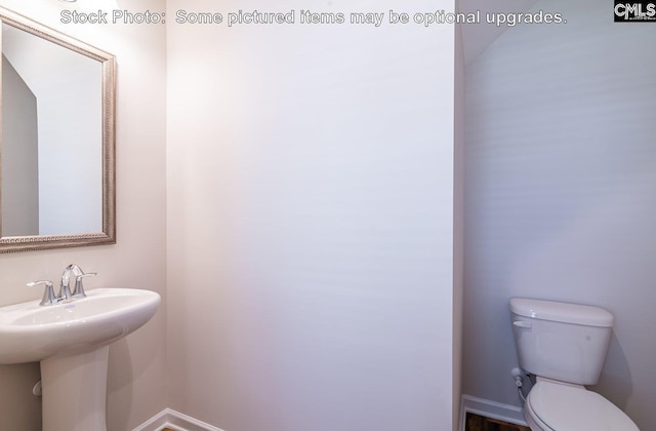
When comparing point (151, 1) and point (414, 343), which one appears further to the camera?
point (151, 1)

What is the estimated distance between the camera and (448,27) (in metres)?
1.00

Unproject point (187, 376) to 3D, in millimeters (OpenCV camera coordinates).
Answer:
(-805, 916, 1598)

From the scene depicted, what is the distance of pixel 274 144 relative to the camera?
4.39ft

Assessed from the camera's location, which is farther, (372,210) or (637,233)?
(637,233)

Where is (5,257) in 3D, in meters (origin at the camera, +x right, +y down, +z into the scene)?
(-1.24, 0.16, 1.08)

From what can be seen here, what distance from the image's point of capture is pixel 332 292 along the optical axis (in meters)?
1.21

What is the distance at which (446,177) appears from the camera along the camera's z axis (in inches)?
40.0

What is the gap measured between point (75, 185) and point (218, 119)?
717 mm

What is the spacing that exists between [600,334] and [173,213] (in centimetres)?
232

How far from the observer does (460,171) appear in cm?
135

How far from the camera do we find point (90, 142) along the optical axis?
132 centimetres

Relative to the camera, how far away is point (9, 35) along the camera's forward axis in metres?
1.08

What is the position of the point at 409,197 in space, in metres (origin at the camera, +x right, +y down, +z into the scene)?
(0.31, -0.07, 1.07)

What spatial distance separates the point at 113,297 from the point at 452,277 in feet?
4.69

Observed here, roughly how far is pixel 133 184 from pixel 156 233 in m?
0.30

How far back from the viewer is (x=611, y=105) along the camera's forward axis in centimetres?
147

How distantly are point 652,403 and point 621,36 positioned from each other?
1897 mm

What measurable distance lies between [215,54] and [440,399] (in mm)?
1905

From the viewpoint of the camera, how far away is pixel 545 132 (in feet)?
5.22
